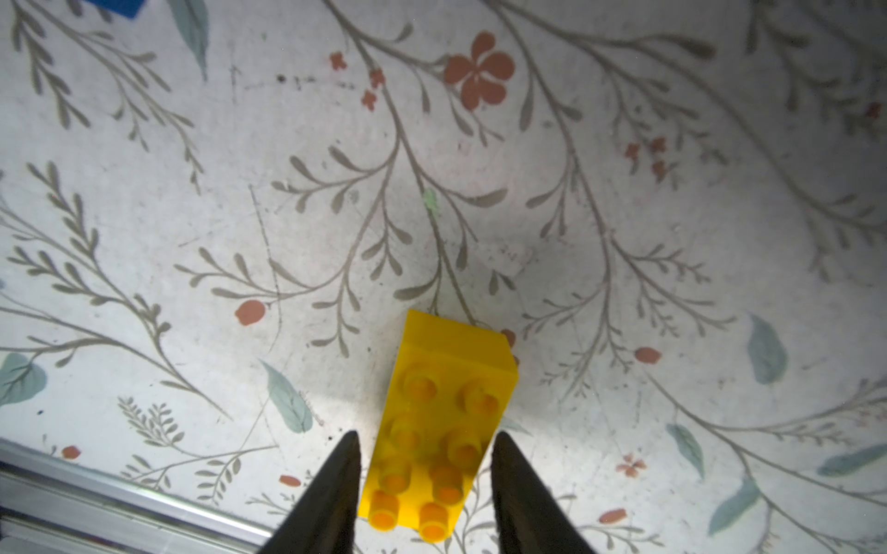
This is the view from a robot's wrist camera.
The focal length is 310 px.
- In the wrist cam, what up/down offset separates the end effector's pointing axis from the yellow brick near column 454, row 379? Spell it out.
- Three centimetres up
